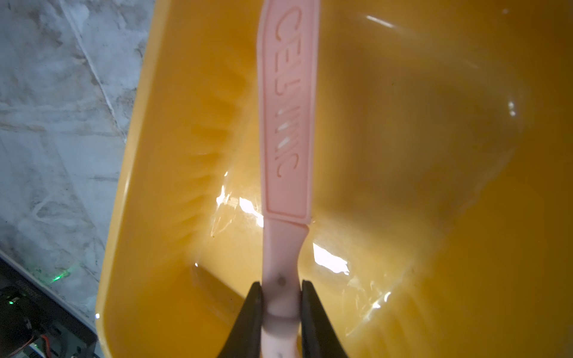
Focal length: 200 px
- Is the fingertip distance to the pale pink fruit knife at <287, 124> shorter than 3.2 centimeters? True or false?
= False.
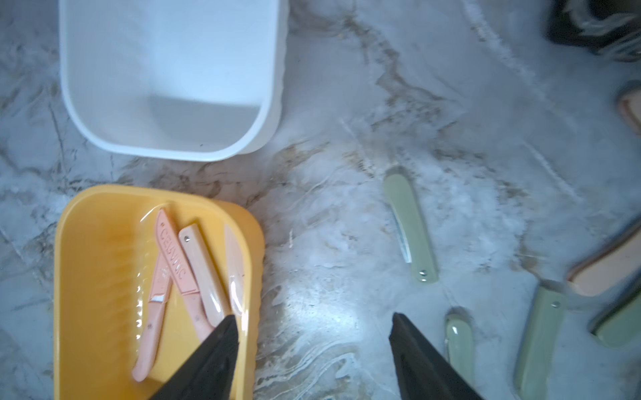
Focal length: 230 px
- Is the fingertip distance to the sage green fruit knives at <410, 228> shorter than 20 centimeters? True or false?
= True.
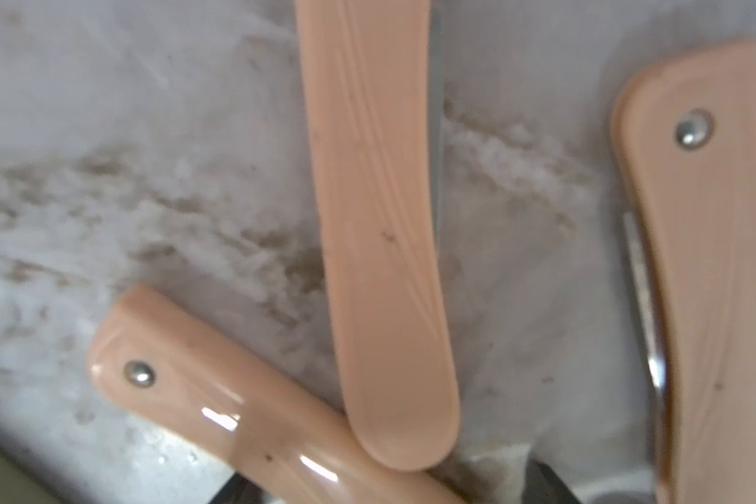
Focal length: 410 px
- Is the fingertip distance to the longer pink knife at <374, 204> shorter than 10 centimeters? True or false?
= True.
